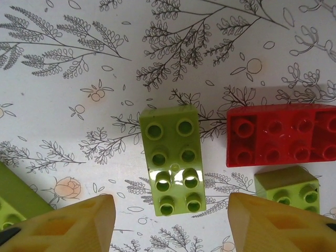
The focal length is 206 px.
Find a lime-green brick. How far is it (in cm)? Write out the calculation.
Position in the image: (172, 160)
Opposite edges: (167, 107), (177, 213)
Apparent size = √((177 − 167)² + (213 − 107)²) = 106 px
Physical size ≈ 6.5 cm
Distance = focal length × physical size ÷ apparent size = 206 × 6.5 ÷ 106 = 12.6 cm
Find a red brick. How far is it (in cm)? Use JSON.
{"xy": [281, 135], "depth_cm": 11.1}
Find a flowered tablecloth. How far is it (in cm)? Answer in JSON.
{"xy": [64, 105], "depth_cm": 12.6}
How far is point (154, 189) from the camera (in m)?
0.121
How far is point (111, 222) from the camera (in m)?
0.088
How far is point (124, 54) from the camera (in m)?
0.118
